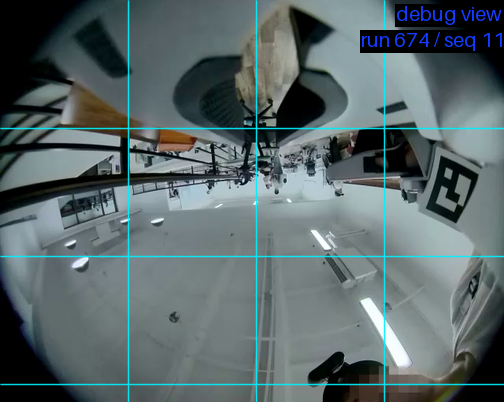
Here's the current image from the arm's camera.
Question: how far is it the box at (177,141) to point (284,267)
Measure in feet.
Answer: Around 10.6 ft, point to point.

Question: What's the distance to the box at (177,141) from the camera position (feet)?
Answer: Around 2.1 ft.

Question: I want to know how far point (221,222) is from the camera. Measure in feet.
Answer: About 15.6 ft.

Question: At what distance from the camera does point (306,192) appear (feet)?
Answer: 20.0 ft from the camera.

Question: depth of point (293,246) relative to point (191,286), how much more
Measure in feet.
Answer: by 4.3 ft

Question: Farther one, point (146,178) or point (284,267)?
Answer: Probably point (284,267).

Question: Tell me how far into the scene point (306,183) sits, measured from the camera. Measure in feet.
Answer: About 19.9 ft from the camera.

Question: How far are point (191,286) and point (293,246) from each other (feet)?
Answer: Roughly 10.5 ft.

